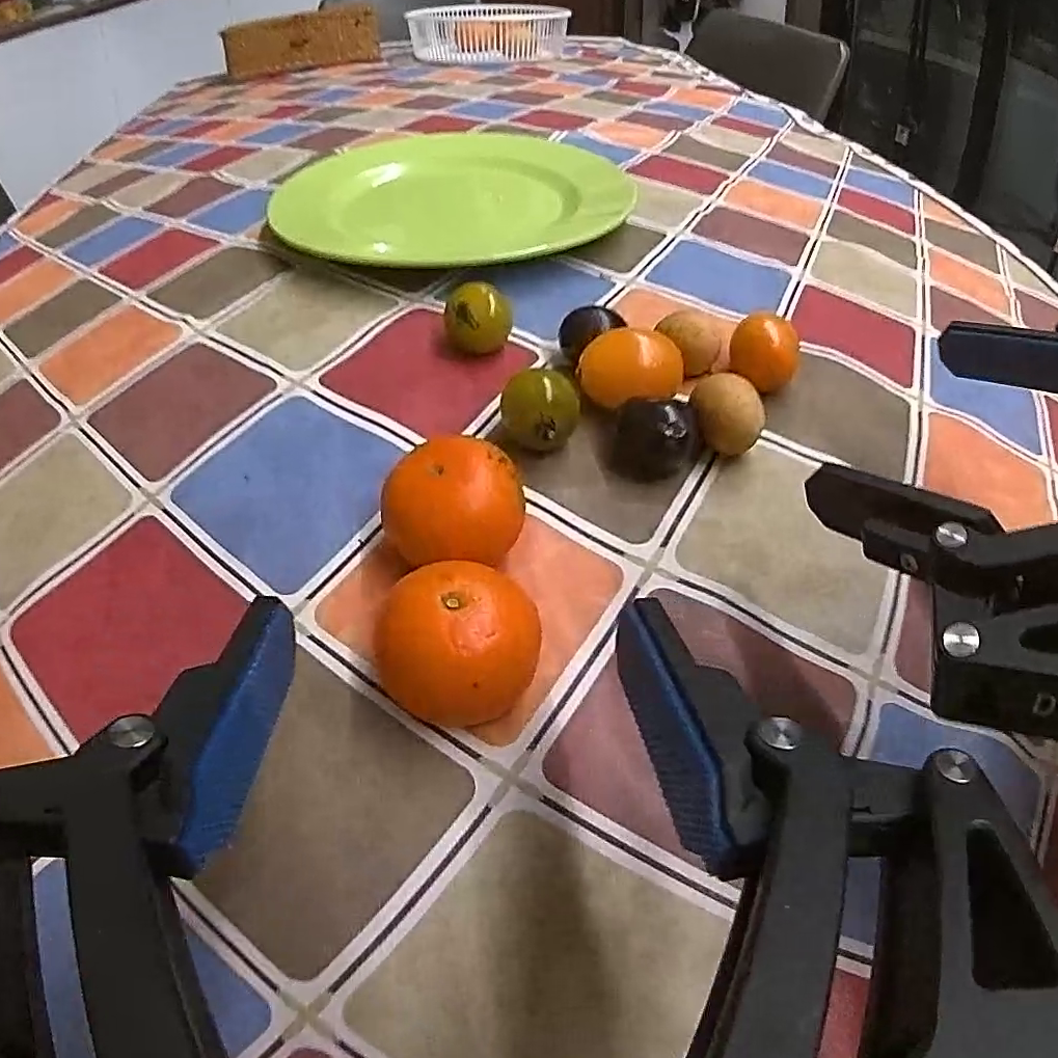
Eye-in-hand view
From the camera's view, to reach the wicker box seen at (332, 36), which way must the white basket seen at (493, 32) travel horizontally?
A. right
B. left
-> B. left
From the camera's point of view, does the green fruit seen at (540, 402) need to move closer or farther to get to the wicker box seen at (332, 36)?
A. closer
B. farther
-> B. farther
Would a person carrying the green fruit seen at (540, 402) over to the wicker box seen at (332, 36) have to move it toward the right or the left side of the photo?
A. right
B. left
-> B. left
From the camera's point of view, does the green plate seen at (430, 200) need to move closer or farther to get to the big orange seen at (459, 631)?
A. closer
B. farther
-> A. closer
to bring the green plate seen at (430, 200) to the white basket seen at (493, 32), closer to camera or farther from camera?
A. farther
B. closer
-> A. farther
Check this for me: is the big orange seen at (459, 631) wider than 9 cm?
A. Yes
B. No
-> B. No
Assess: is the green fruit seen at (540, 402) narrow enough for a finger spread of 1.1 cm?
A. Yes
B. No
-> B. No
